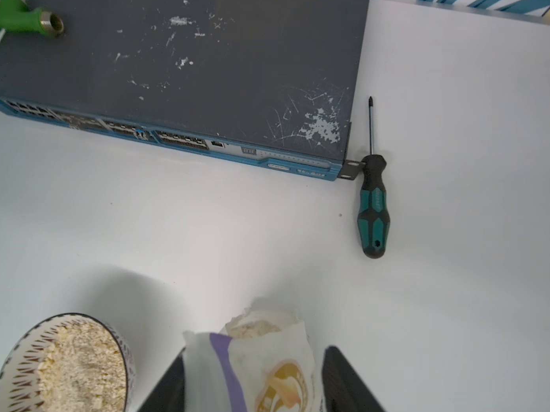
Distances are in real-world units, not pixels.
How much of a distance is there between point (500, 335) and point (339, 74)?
11.23 inches

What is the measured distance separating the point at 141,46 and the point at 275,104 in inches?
6.99

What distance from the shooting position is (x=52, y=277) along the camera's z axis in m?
0.28

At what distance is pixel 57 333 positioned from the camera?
9.11 inches

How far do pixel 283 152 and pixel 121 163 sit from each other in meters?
0.20

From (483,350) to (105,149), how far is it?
17.89 inches

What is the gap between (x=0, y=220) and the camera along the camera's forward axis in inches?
11.78

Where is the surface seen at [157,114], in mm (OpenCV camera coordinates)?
(-128, -93, 283)

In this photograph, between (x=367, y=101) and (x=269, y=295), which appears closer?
(x=269, y=295)

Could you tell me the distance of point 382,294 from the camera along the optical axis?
0.27 meters

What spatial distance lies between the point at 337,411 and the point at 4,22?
485 millimetres

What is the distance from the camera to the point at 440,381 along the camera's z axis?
0.25m

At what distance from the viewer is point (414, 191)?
11.79 inches

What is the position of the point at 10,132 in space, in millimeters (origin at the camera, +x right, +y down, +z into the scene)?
(-351, -91, 331)

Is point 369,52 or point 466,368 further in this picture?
point 369,52

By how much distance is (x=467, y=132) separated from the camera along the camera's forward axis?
0.32 meters

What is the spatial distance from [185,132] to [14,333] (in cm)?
27.4

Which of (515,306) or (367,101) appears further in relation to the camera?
(367,101)

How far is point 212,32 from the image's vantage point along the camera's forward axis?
309 mm

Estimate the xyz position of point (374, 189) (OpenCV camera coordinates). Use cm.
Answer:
(9.9, -1.6, 27.5)

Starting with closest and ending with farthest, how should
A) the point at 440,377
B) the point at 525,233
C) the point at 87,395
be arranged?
the point at 87,395, the point at 440,377, the point at 525,233

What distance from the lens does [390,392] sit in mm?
250

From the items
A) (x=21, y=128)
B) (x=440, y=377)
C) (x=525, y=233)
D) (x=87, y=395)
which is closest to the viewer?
(x=87, y=395)
